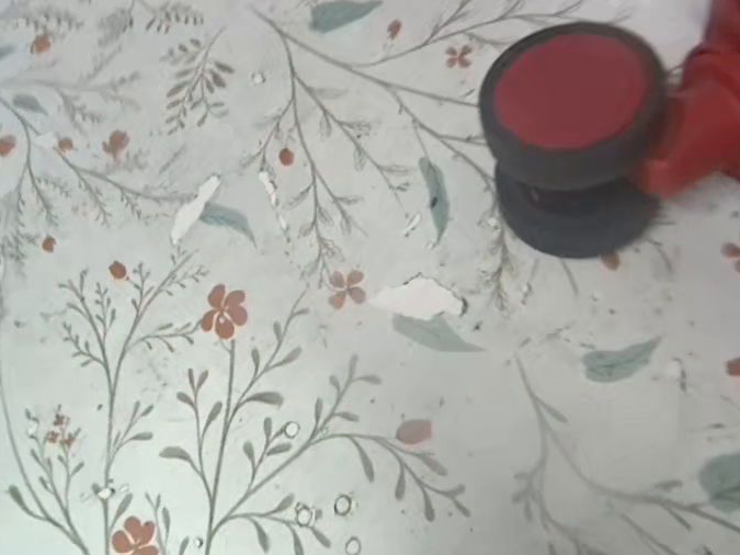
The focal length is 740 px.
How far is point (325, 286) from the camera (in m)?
0.276
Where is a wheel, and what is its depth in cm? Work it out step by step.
Location: (578, 87)
Edge pixels: (481, 119), (667, 94)
Size in pixels = √((667 − 481)² + (119 − 94)²) = 188 px
True size ≈ 5.5 cm
Depth = focal length × true size / size in pixels = 740 × 5.5 / 188 = 21.6 cm
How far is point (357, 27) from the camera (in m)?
0.333
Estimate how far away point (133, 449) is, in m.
0.264
